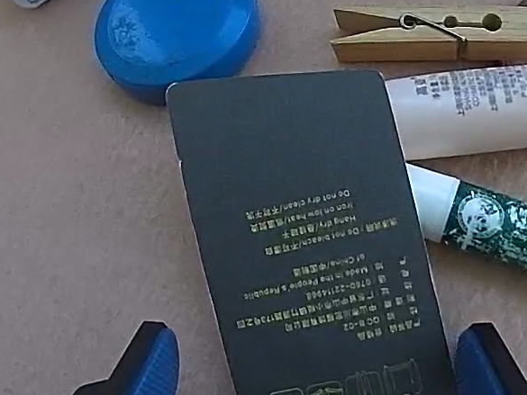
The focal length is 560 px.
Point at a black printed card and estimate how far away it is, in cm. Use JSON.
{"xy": [299, 195], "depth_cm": 12.0}
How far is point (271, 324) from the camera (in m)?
0.12
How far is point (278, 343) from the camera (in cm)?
11.7
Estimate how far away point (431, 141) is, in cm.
12.8
